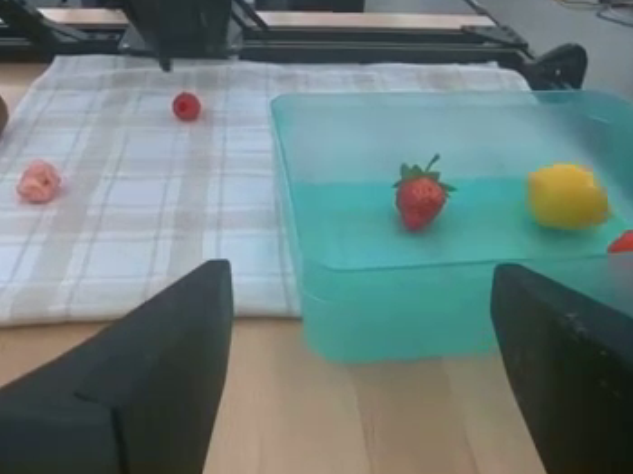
Question: Identify the small red cherry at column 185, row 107 and give its position relative to the camera as x, y, z in centimetres, using the axes x right, y down, z forward.
Answer: -10.0, -8.4, 50.6

Question: Measured from the gripper fingertips, where does the teal tupperware sit? Use centimetres and the camera axes x right, y down, z forward, and give x, y, z.
Answer: 3.1, 1.8, 15.3

